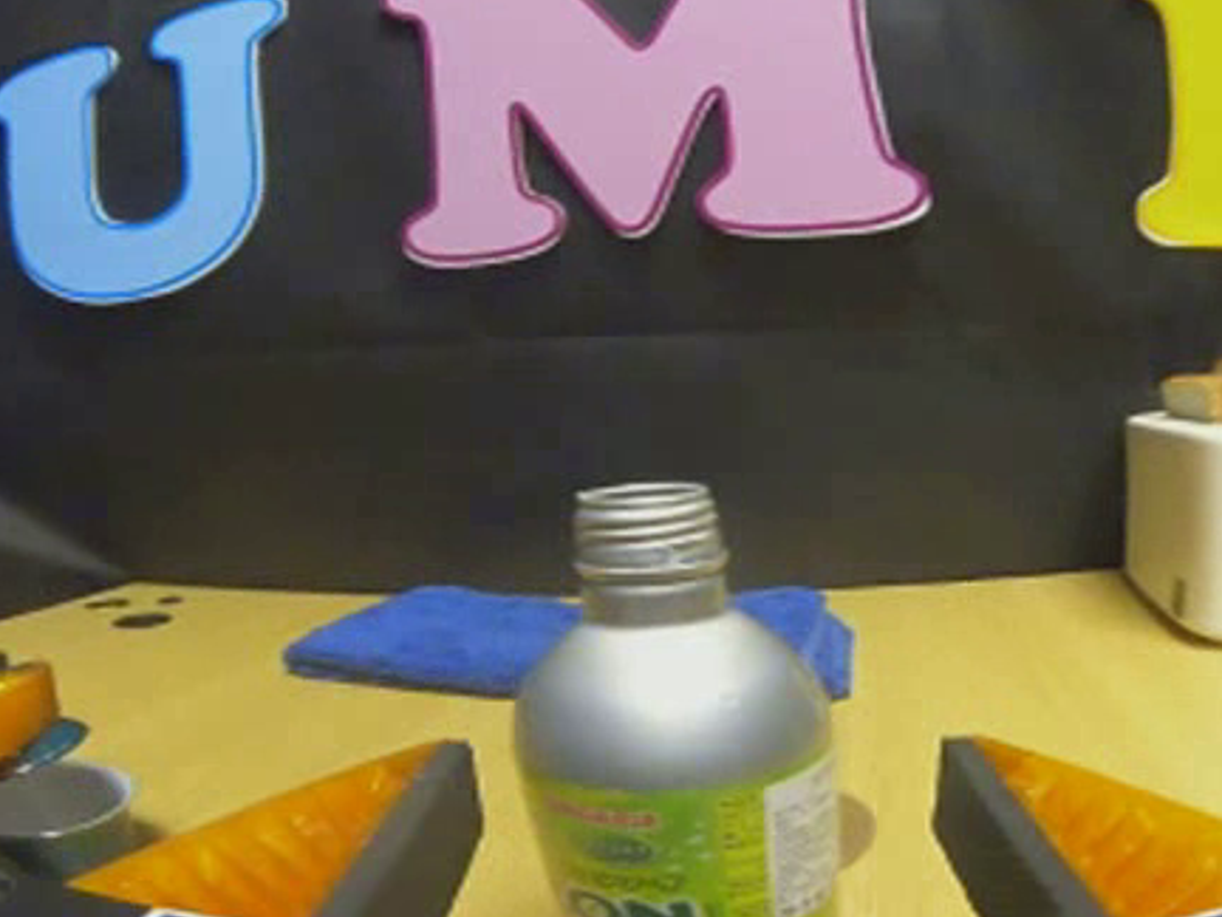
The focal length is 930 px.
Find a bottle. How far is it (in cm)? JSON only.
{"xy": [677, 720], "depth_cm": 16.0}
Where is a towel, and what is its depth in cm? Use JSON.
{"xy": [451, 641], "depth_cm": 54.9}
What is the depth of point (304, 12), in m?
0.60
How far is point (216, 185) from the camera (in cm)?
64.1
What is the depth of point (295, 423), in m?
0.69
